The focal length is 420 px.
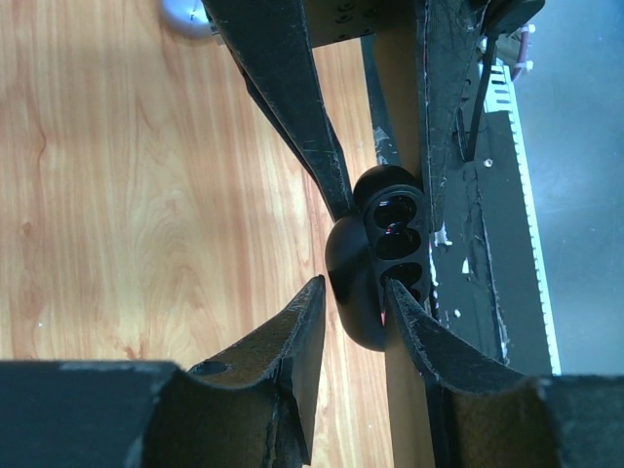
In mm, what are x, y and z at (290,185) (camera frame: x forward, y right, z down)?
(348, -17, -39)

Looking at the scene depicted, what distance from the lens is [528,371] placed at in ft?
1.244

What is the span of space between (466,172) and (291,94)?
1.046ft

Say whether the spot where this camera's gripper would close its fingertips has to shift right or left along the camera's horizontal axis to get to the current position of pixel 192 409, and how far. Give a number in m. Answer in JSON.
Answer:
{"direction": "left", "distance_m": 0.025}

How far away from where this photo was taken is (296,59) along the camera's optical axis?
0.341 feet

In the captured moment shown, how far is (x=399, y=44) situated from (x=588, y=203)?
41.6 centimetres

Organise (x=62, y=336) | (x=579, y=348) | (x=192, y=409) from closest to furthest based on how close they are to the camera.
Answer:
1. (x=192, y=409)
2. (x=62, y=336)
3. (x=579, y=348)

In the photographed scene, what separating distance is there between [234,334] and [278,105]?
0.792 ft

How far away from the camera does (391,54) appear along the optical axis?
12.2 centimetres

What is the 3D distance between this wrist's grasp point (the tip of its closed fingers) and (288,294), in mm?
193

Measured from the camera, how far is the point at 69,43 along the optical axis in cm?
32.1

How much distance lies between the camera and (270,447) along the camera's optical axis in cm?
5.9

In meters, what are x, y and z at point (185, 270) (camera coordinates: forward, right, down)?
(0.320, -0.091, 0.027)

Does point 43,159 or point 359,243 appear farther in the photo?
point 43,159

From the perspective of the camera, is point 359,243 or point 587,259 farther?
point 587,259

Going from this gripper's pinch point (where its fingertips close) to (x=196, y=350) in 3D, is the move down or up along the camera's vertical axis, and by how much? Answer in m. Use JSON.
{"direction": "down", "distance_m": 0.066}

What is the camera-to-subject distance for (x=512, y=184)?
40.1cm

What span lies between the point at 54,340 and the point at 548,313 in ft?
1.366

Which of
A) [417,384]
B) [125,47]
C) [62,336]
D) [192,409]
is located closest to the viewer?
[192,409]

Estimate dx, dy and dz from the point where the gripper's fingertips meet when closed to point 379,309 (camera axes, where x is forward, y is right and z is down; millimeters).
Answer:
(-5, 9, 7)

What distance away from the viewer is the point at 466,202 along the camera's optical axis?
387mm

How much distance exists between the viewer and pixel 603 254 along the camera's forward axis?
423 mm

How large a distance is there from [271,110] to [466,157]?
0.314 m

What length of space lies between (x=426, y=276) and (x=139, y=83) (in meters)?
0.278

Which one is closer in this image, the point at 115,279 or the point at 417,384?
the point at 417,384

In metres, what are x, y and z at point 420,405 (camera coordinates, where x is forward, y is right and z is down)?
(0.065, 0.017, 0.027)

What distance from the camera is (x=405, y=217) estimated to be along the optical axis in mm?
138
